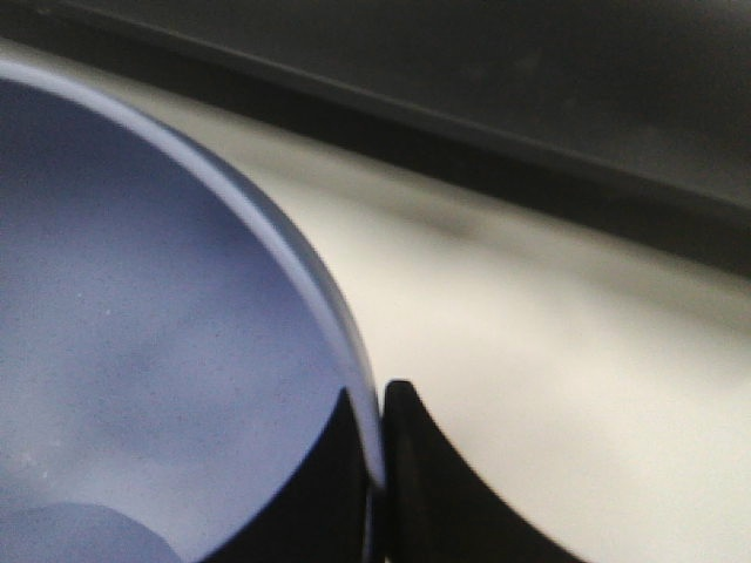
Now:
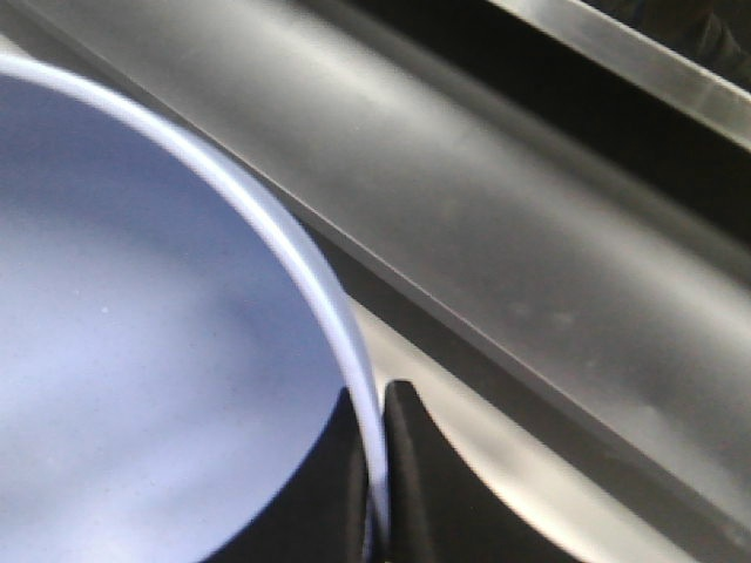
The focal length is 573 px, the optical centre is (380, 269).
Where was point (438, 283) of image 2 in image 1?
[376, 77]
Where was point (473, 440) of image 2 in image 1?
[490, 244]
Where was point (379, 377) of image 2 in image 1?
[375, 215]
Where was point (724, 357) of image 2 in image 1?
[724, 38]
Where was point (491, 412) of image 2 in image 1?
[498, 209]
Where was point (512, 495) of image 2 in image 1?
[546, 285]
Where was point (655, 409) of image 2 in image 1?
[654, 127]
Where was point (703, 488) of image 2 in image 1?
[728, 193]
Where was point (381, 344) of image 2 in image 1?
[365, 180]
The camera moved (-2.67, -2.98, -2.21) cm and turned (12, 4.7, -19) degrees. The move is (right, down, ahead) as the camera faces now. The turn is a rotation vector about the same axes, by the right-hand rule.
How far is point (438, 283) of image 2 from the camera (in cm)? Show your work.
Same point in image 1: (376, 77)
Lens distortion: small
Without the rotation = (376, 77) rotated by (-12, -4.7, 19) degrees = (372, 203)
Shift in y = 203 - 283 = -80 px
Pixels from centre = 203 - 269 = -66 px
Depth = (focal length · move down - pixels from centre · move ahead) / shift = (573 · (-2.98) - (-66) · (-2.21)) / (-80) = (-1707.54 - 145.86) / (-80) = -1853.4 / (-80) = 23.2 cm
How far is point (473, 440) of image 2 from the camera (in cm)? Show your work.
Same point in image 1: (490, 244)
Lens distortion: small
Without the rotation = (490, 244) rotated by (-12, -4.7, 19) degrees = (426, 392)
Shift in y = 392 - 440 = -48 px
Pixels from centre = 392 - 269 = 123 px
Depth = (focal length · move down - pixels from centre · move ahead) / shift = (573 · (-2.98) - 123 · (-2.21)) / (-48) = (-1707.54 - (-271.83)) / (-48) = -1435.71 / (-48) = 29.9 cm
